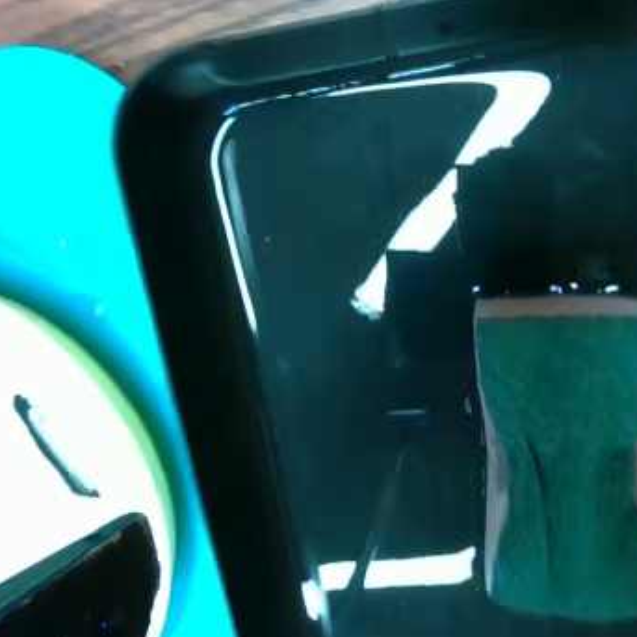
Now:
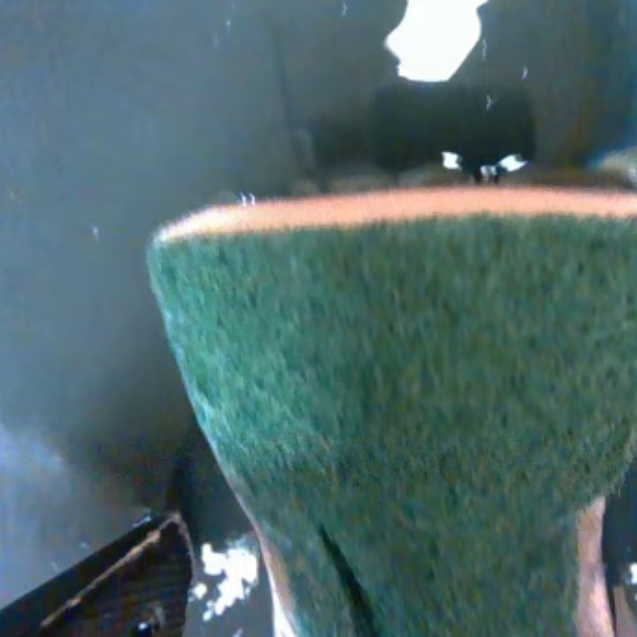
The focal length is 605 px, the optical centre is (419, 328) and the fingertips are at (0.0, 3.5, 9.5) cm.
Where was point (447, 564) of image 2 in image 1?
[581, 453]
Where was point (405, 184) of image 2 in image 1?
[566, 290]
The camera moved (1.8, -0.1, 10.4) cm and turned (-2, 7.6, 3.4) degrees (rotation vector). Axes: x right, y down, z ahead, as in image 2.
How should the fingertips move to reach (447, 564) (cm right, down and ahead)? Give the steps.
In image 1: (581, 453)
Lens distortion: small
Corrected for the turn = (581, 453) rotated by (2, -7.6, -3.4) degrees = (503, 421)
Parallax in y = 421 - 564 = -143 px
Pixels from centre = 421 - 328 = 93 px
Depth = (focal length * move down - pixels from centre * move ahead) / parallax = (605 * (-0.1) - 93 * 10.4) / (-143) = (-60.5 - 967.2) / (-143) = -1027.7 / (-143) = 7.2 cm
Right of the camera = (x - centre x) * depth / focal length = (447 - 419) * 7.2 / 605 = 0.3 cm
Down from the camera = (y - centre y) * depth / focal length = (564 - 328) * 7.2 / 605 = 2.8 cm
Offset = (right, down, depth) - fingertips = (0.3, 2.8, 7.2) - (0.0, 3.5, 9.5) = (0.3, -0.7, -2.3) cm
Would the fingertips close on that exact spot? maybe
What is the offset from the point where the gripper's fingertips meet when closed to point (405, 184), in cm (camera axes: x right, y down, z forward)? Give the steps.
In image 1: (566, 290)
Lens distortion: small
Corrected for the turn = (566, 290) rotated by (2, -7.6, -3.4) degrees = (480, 264)
Parallax in y = 264 - 184 = 80 px
Pixels from centre = 264 - 328 = -64 px
Depth = (focal length * move down - pixels from centre * move ahead) / parallax = (605 * (-0.1) - (-64) * 10.4) / 80 = (-60.5 - (-665.6)) / 80 = 605.1 / 80 = 7.6 cm
Right of the camera = (x - centre x) * depth / focal length = (405 - 419) * 7.6 / 605 = -0.2 cm
Down from the camera = (y - centre y) * depth / focal length = (184 - 328) * 7.6 / 605 = -1.8 cm
Offset = (right, down, depth) - fingertips = (-0.2, -1.8, 7.6) - (0.0, 3.5, 9.5) = (-0.2, -5.3, -1.9) cm
Would the fingertips close on that exact spot? no
